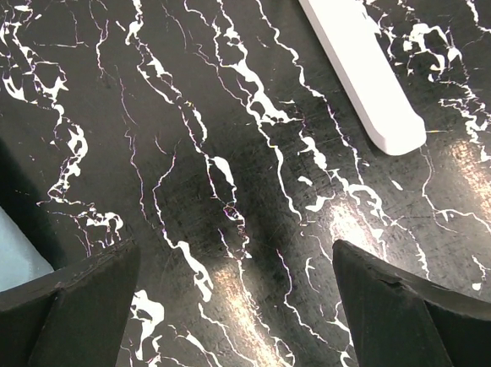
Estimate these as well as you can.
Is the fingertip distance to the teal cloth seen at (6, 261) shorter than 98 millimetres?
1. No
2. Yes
1. No
